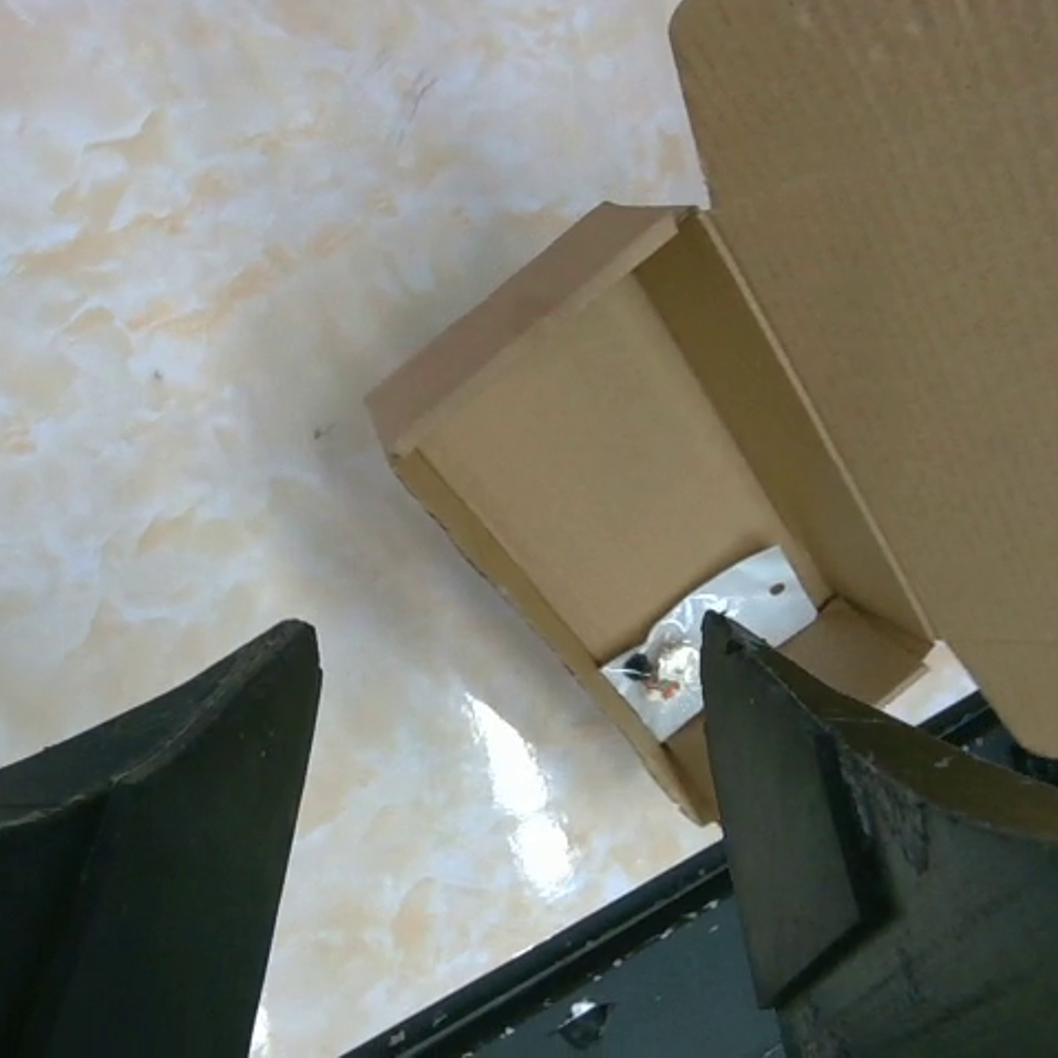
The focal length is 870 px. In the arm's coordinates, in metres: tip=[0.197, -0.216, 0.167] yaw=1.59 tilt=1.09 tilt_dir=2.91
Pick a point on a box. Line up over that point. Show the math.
Box: at (913, 345)
Spot straight below the gripper: (314, 655)
Offset right in the picture ≈ 0.111 m
Offset up in the picture ≈ 0.073 m
Picture right, in the arm's axes = (cos(yaw), sin(yaw)) = (cos(1.59), sin(1.59)) = (-0.019, 1.000)
Picture up, in the arm's axes = (-sin(yaw), cos(yaw)) = (-1.000, -0.019)
Move = offset right · picture right + offset up · picture up = 0.111 · (-0.019, 1.000) + 0.073 · (-1.000, -0.019) = (-0.075, 0.110) m
New position = tip + move = (0.197, -0.216) + (-0.075, 0.110) = (0.122, -0.106) m
Length of the move = √((-0.075)² + 0.110²) = 0.133 m
Already lined up (within 0.02 m)? 0.133 ≥ 0.02, so no
